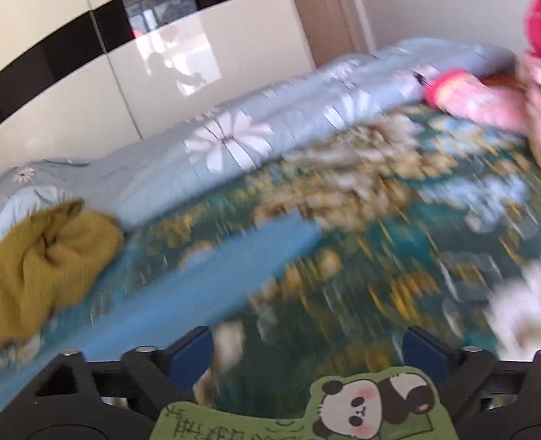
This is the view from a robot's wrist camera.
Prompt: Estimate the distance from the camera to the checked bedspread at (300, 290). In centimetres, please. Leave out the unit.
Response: not in this picture

Prompt: Pick the nearer of the spot at pixel (326, 33) and the floral bedspread at (375, 261).
Response: floral bedspread at (375, 261)

Prompt: does the spot at pixel (119, 180) sit further than 60 cm away from the lens
Return a boolean.
Response: true

Prompt: white wardrobe visible? Return a boolean.
Response: true

